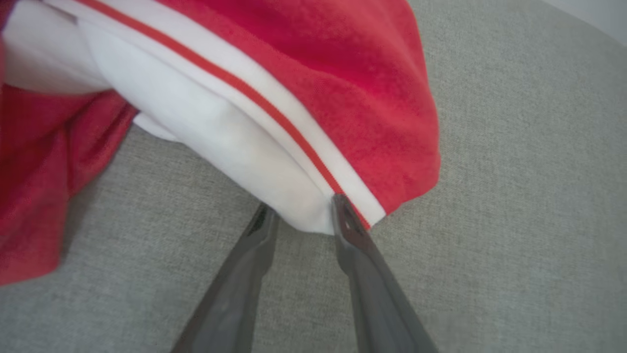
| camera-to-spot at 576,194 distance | 13.7 centimeters |
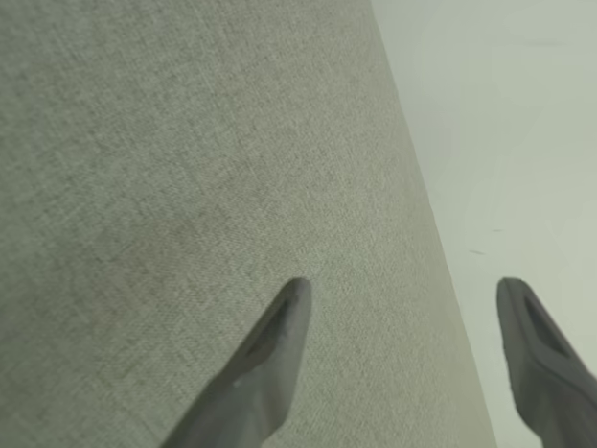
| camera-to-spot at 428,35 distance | 51.1 centimeters |
